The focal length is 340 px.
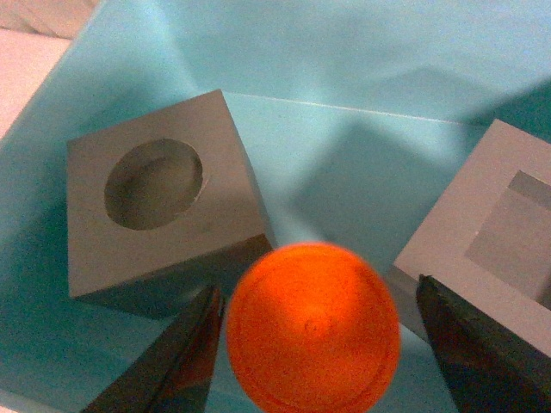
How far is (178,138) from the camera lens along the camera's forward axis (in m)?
0.178

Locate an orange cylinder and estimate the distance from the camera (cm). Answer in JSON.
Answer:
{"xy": [312, 328], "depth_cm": 9.4}

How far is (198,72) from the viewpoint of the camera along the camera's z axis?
0.920ft

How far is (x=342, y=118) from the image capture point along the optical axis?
269 mm

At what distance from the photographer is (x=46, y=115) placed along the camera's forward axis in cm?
18.1

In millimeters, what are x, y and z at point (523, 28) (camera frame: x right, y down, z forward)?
(135, -100, 186)

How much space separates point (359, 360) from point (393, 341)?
0.41 inches

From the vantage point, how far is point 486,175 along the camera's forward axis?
0.150 meters

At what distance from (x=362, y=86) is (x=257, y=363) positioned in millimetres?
218

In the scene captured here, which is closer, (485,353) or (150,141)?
(485,353)

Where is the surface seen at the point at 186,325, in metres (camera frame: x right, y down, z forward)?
(-0.021, 0.027, 0.080)

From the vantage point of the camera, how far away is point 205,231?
153 mm

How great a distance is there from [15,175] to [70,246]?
0.050 meters

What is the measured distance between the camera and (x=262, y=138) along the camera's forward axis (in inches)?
10.67

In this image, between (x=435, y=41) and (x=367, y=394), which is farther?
(x=435, y=41)

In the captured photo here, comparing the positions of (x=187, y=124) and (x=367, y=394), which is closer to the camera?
(x=367, y=394)

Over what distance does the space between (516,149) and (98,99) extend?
0.229 meters

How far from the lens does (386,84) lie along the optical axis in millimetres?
243
